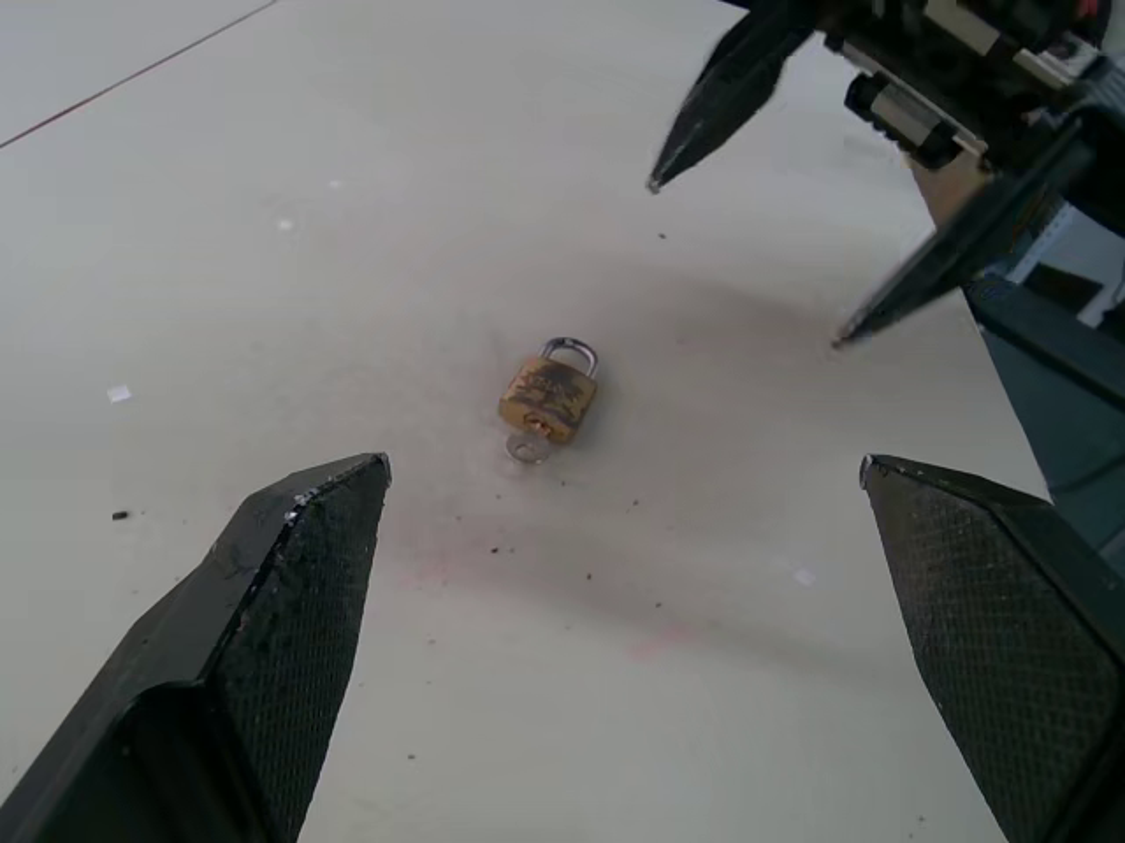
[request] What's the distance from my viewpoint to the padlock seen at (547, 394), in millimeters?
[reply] Approx. 201 mm.
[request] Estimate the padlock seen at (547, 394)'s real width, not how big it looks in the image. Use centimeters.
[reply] Approx. 2.3 cm.
